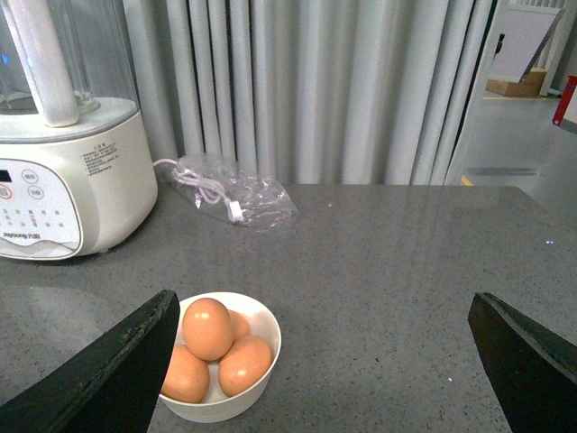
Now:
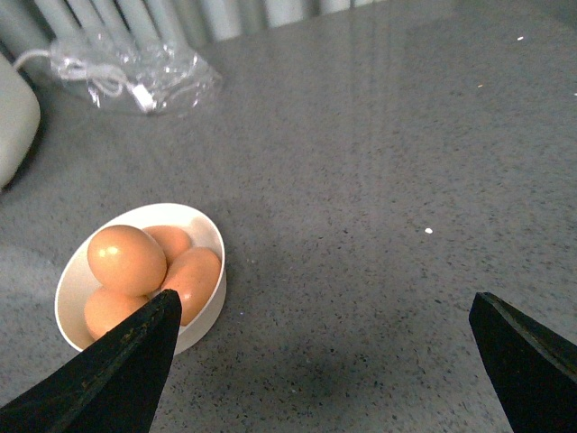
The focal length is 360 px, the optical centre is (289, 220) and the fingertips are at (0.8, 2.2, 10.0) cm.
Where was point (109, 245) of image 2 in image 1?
[203, 311]
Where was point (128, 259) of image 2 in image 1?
[211, 327]
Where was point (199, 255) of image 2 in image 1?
[258, 343]
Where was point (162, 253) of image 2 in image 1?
[233, 332]
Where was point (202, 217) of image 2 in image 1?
[266, 313]
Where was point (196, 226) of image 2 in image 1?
[258, 319]
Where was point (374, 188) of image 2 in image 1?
[407, 330]
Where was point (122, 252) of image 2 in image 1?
[209, 320]
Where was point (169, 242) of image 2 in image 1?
[237, 325]
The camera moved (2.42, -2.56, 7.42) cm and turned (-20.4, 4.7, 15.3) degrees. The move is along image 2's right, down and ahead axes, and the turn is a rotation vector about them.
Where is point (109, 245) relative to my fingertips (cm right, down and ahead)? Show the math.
Match in image 1: (203, 311)
Lens distortion: small
Without the rotation = (203, 311) rotated by (20.4, -4.7, -15.3) degrees = (185, 206)
Shift in x = 185 - 109 = 76 px
Pixels from centre = 185 - 289 = -104 px
Depth = (focal length · move right - pixels from centre · move ahead) / shift = (360 · 2.42 - (-104) · 7.42) / 76 = (871.2 - (-771.68)) / 76 = 1642.88 / 76 = 21.6 cm
Right of the camera = (x - centre x) · depth / focal length = (109 - 289) · 21.6 / 360 = -10.8 cm
Down from the camera = (y - centre y) · depth / focal length = (245 - 220) · 21.6 / 360 = 1.5 cm
Offset = (right, down, depth) - fingertips = (-10.8, 1.5, 21.6) - (0.8, 2.2, 10.0) = (-11.6, -0.7, 11.6) cm
Between the fingers? no
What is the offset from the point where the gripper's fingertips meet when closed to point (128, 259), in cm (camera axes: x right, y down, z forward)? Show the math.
Match in image 1: (211, 327)
Lens distortion: small
Without the rotation = (211, 327) rotated by (20.4, -4.7, -15.3) degrees = (198, 218)
Shift in x = 198 - 128 = 70 px
Pixels from centre = 198 - 289 = -91 px
Depth = (focal length · move right - pixels from centre · move ahead) / shift = (360 · 2.42 - (-91) · 7.42) / 70 = (871.2 - (-675.22)) / 70 = 1546.42 / 70 = 22.1 cm
Right of the camera = (x - centre x) · depth / focal length = (128 - 289) · 22.1 / 360 = -9.9 cm
Down from the camera = (y - centre y) · depth / focal length = (259 - 220) · 22.1 / 360 = 2.4 cm
Offset = (right, down, depth) - fingertips = (-9.9, 2.4, 22.1) - (0.8, 2.2, 10.0) = (-10.7, 0.2, 12.1) cm
Between the fingers? no
